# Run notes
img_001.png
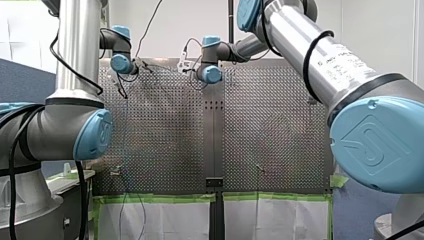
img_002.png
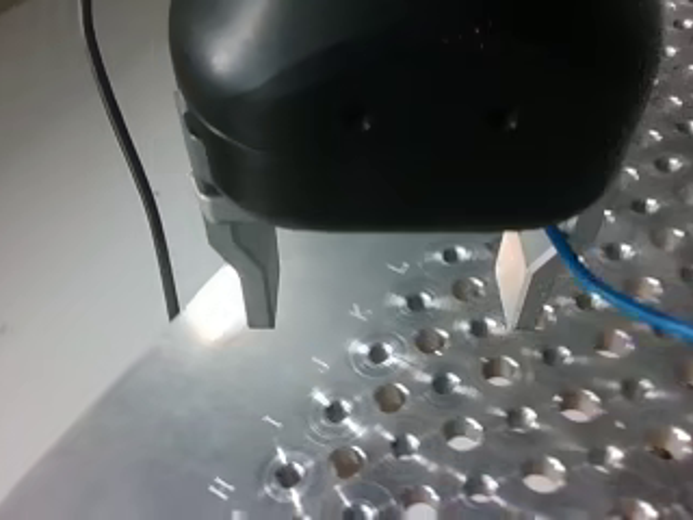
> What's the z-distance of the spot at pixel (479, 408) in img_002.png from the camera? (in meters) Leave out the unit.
0.161
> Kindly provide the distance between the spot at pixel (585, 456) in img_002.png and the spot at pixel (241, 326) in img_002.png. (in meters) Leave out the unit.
0.098
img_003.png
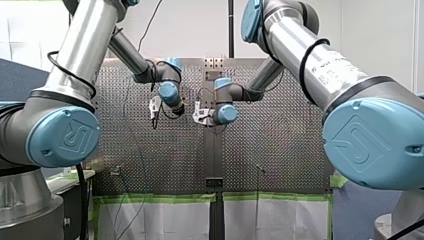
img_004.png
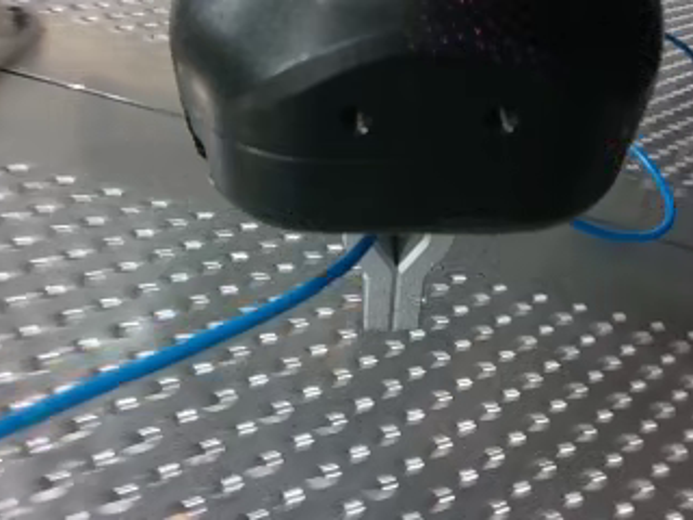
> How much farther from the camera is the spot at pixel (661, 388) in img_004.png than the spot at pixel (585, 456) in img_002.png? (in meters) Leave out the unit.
0.135
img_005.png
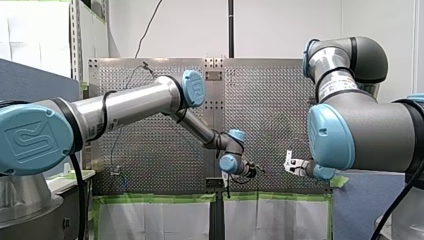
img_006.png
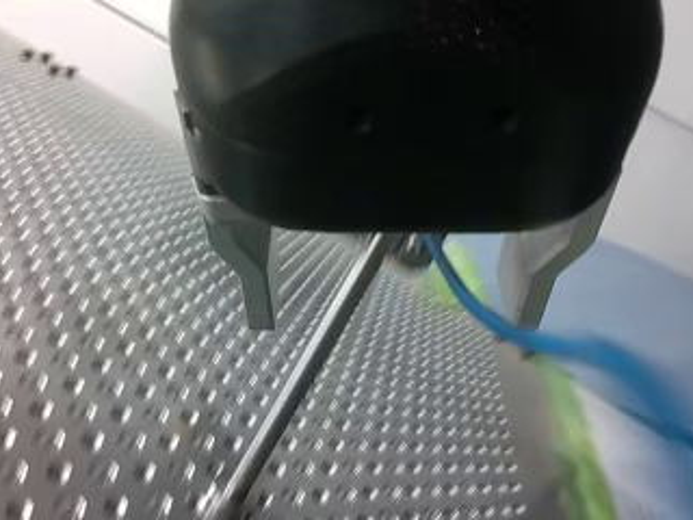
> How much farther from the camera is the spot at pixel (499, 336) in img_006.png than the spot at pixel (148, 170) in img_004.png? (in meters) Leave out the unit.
0.323
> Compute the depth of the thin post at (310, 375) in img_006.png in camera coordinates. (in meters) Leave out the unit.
0.212
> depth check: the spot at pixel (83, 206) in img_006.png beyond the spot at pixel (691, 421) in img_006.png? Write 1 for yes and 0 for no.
0
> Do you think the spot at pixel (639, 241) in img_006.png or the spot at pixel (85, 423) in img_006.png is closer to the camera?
spot at pixel (85, 423) in img_006.png
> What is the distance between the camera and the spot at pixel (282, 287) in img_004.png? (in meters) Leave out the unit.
0.271
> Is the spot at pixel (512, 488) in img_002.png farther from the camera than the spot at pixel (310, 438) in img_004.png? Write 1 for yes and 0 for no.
0
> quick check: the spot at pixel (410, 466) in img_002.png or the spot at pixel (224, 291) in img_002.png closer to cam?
spot at pixel (410, 466) in img_002.png
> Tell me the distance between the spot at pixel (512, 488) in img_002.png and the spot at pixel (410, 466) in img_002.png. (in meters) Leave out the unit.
0.023
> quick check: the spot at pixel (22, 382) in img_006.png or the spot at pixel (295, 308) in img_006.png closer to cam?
spot at pixel (22, 382) in img_006.png
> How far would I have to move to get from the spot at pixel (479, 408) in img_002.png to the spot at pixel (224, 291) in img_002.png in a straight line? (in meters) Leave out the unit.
0.085
